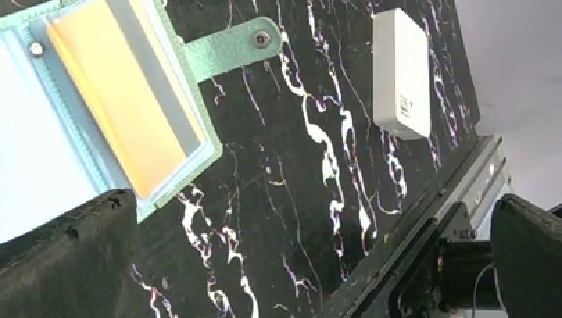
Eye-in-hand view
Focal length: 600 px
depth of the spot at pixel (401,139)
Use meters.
0.54 m
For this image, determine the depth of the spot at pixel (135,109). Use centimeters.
28 cm
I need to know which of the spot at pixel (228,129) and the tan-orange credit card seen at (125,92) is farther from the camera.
the spot at pixel (228,129)
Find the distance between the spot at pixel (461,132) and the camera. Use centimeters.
67 cm
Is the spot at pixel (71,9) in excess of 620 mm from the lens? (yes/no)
no
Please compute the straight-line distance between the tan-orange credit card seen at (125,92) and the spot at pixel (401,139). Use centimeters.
32 cm
